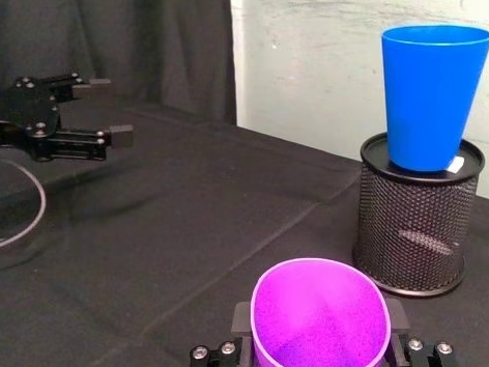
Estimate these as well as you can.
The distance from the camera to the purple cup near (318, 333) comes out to 17 cm.
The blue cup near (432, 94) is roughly 5 cm across.
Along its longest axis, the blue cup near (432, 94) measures 10 cm.
